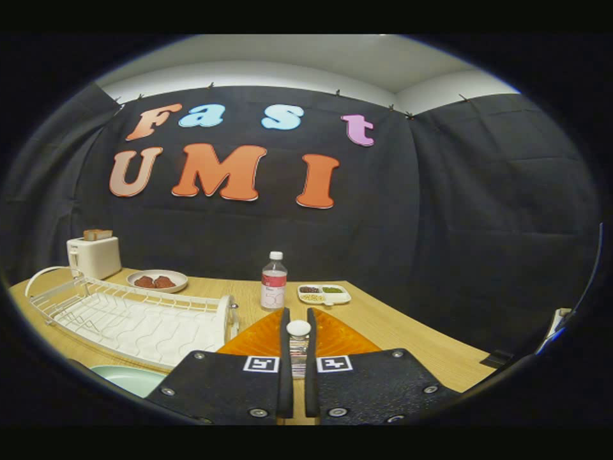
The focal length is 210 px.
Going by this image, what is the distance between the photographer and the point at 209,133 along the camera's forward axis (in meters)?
0.706

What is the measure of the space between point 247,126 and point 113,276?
2.735ft

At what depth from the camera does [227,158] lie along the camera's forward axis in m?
0.730

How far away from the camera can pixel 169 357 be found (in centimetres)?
20.4

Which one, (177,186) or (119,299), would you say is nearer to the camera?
(119,299)

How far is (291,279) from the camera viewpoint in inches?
31.91

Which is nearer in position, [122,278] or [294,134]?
[122,278]

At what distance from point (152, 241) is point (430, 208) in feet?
3.888

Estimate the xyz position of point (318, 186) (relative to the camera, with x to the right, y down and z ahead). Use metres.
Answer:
(0.049, -0.201, 0.821)

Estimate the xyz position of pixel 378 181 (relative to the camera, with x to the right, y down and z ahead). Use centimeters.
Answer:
(32.7, -25.1, 88.8)

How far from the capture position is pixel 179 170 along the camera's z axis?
26.95 inches

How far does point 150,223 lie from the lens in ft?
2.173

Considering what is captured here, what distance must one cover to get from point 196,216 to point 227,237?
15.1 centimetres

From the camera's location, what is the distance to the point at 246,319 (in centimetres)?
41.9

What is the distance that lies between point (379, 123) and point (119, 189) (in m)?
1.271

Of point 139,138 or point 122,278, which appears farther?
point 139,138

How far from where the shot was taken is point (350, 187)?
855 millimetres
